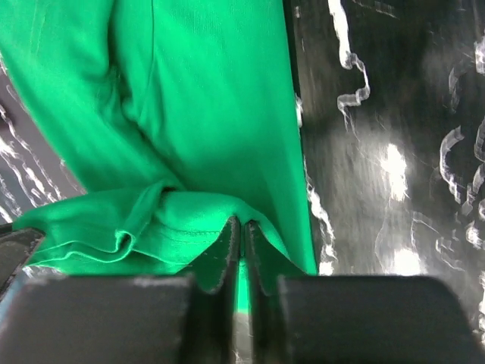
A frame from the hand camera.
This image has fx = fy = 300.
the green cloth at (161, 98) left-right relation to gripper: left
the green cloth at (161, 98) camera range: 20 centimetres
